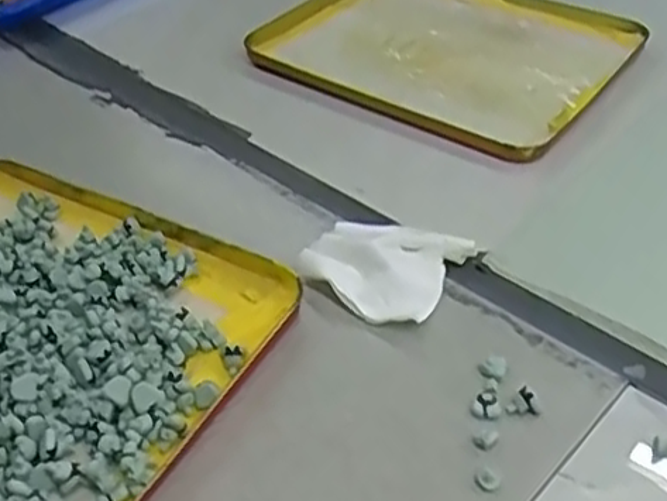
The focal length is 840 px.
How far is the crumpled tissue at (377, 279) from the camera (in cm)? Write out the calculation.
Opposite edges: (298, 269), (478, 250)
Actual size: about 9.6 cm
Apparent size = sqrt((478 - 298)^2 + (269 - 250)^2) = 181 px
Distance from the camera = focal length * actual size / apparent size = 840 * 9.6 / 181 = 44.6 cm
